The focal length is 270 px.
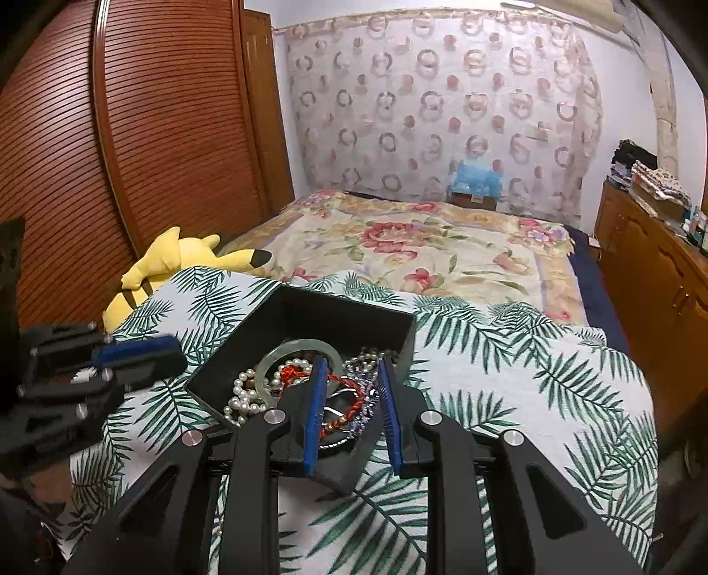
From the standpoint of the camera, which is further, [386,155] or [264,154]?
[386,155]

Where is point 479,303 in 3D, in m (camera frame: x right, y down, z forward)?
(0.347, 0.012, 0.691)

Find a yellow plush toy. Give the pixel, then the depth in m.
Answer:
[176,261], 0.594 m

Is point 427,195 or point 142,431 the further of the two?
point 427,195

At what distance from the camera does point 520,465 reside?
0.053 m

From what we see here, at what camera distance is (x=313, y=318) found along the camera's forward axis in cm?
24.0

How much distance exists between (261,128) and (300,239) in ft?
2.184

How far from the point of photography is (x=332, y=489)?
5.99 inches

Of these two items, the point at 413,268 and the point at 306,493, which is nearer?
the point at 306,493

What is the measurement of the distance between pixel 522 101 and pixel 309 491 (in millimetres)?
2052

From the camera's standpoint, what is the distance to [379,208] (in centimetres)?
127.3

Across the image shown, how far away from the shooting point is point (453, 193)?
1.647 meters

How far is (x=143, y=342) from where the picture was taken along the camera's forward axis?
0.124 meters

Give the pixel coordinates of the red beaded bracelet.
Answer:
[350, 400]

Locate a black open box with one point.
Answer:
(336, 311)

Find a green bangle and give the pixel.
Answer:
(266, 358)

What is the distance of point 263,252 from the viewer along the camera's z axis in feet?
2.524

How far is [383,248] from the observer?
3.198 feet

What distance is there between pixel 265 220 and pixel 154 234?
0.635 meters

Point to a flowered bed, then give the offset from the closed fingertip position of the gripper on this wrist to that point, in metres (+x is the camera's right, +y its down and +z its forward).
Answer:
(420,247), offset (0.246, -0.223, 0.832)

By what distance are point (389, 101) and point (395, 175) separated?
0.579 metres

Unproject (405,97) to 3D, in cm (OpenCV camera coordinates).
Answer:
(35.9, -137.9, 147.2)
